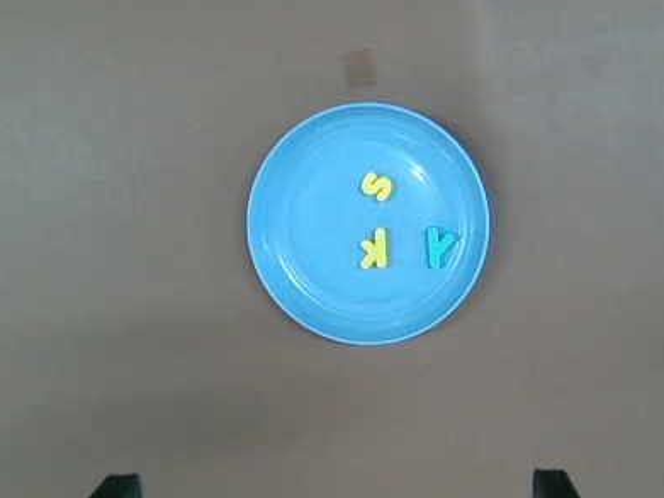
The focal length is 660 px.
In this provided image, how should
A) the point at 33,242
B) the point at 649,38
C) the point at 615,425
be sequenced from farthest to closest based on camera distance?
the point at 33,242
the point at 615,425
the point at 649,38

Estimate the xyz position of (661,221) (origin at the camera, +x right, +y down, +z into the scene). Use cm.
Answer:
(27.7, -2.3, 53.2)

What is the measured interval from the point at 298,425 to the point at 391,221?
197 mm

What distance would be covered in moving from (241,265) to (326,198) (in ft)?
0.31

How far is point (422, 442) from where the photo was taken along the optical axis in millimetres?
574

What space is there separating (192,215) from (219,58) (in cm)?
13.4

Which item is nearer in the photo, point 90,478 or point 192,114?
point 192,114

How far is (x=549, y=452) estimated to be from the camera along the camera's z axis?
56.2cm

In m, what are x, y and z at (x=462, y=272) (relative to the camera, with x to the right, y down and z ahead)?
(0.109, 0.020, 0.542)

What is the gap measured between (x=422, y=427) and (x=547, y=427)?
0.11m

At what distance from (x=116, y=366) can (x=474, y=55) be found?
0.41m

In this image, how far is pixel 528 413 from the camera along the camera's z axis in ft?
1.84

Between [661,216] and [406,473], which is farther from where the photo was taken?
[406,473]

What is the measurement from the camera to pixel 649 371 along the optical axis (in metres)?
0.55

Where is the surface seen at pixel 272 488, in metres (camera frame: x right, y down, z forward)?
(-0.052, 0.212, 0.593)

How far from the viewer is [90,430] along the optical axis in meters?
0.61

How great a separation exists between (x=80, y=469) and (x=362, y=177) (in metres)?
0.36

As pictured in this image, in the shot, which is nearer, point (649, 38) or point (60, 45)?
point (649, 38)

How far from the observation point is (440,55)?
0.54m

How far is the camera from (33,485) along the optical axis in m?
0.62

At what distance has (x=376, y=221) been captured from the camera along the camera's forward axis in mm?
554

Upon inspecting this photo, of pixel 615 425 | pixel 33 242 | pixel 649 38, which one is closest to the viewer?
pixel 649 38

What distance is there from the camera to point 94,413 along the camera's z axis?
60.4 cm
